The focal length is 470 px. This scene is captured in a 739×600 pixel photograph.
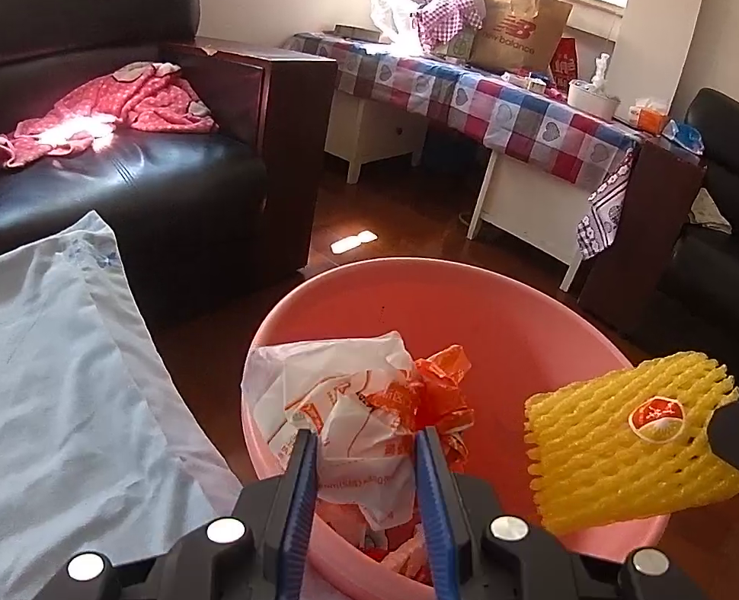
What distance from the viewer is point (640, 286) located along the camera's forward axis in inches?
44.23

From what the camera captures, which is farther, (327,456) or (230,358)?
(230,358)

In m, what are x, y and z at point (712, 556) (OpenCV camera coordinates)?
(0.701, 0.507, 0.655)

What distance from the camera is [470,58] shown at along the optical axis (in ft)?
5.12

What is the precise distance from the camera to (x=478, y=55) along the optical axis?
60.34 inches

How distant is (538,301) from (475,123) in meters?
1.17

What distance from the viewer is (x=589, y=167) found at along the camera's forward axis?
45.31 inches

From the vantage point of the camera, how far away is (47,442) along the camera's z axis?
187 millimetres

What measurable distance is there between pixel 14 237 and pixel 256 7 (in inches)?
49.86

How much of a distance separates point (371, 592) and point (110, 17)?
1.31 m

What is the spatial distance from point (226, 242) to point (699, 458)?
917 millimetres

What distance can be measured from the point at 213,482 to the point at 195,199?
2.342ft

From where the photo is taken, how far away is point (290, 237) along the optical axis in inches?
42.49

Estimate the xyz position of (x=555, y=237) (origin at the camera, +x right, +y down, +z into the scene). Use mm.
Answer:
(565, -196, 1344)

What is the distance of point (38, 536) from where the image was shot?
5.82 inches

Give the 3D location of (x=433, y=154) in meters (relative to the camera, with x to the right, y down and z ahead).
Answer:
(0.285, -0.652, 2.015)

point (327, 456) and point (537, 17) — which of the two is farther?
point (537, 17)

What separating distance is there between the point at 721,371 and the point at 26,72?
1260mm

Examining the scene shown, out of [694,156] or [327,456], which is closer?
[327,456]

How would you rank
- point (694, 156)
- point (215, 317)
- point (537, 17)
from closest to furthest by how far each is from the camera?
point (215, 317), point (694, 156), point (537, 17)

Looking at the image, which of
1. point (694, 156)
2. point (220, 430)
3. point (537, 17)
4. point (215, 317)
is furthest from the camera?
point (537, 17)

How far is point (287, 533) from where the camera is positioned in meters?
0.08

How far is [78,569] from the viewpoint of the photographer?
0.196 ft
